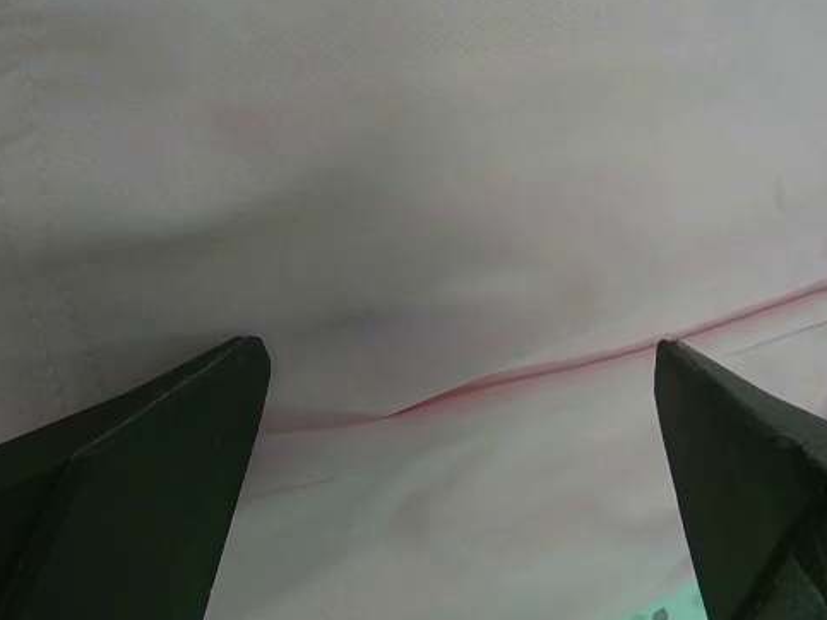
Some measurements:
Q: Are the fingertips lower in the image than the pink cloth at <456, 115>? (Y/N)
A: Y.
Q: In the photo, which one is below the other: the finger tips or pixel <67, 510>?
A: Pixel <67, 510>.
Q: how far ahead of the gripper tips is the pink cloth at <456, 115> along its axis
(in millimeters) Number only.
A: 55
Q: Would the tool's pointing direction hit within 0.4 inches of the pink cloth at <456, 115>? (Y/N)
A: N.
